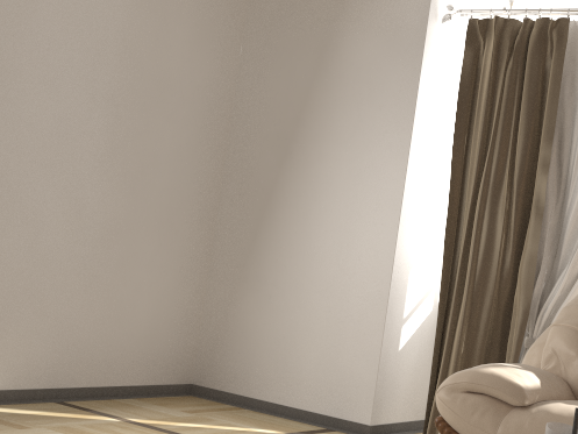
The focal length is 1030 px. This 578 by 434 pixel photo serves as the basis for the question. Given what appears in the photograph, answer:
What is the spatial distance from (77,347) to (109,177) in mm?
857

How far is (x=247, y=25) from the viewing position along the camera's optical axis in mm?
5978

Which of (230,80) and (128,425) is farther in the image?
(230,80)

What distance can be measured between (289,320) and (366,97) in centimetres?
127

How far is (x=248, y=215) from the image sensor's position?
5812 mm

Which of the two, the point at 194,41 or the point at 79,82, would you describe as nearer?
the point at 79,82

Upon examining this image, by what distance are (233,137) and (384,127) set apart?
3.28 feet

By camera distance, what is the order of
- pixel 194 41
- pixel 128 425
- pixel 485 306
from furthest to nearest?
pixel 194 41, pixel 485 306, pixel 128 425

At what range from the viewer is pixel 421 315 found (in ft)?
18.1

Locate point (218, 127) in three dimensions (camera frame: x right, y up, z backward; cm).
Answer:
(-39, 50, -589)

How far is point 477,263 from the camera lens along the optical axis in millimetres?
5061

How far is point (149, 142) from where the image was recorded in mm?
5466

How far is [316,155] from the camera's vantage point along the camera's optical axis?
5.59 m

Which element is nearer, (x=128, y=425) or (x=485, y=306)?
(x=128, y=425)

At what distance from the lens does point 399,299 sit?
5.32 meters

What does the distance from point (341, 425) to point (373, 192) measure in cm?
121

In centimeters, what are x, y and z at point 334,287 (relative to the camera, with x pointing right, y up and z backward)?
(24, -37, -542)

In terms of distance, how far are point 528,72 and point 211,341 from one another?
231 cm

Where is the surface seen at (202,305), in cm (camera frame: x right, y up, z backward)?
(-48, -50, -592)

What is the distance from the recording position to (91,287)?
5.23 metres

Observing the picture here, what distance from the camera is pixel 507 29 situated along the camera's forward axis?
202 inches

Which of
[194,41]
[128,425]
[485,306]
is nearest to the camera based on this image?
[128,425]

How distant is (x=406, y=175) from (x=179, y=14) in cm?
148
